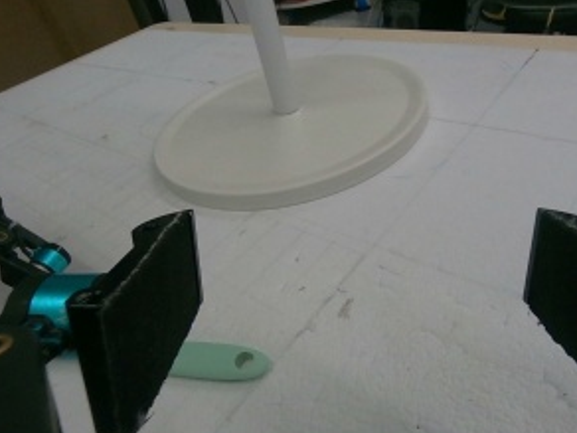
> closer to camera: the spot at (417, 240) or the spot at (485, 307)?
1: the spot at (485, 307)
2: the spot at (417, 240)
1
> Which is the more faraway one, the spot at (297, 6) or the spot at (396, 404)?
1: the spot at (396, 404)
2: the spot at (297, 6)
2
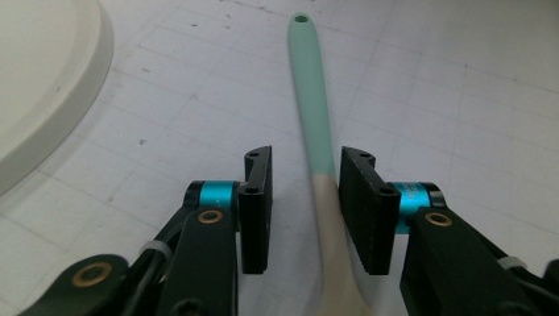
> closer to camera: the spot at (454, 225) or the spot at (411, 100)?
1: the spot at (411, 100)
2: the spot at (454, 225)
2
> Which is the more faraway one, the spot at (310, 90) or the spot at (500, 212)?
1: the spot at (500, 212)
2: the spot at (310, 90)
2
